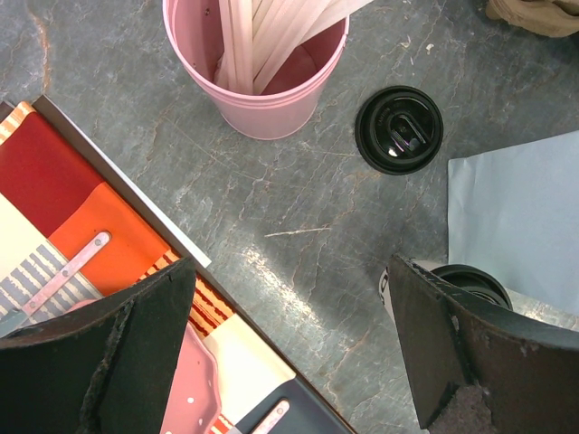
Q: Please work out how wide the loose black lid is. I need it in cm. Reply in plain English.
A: The loose black lid measures 8.6 cm across.
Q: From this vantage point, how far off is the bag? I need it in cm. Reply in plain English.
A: The bag lies at roughly 25.9 cm from the camera.
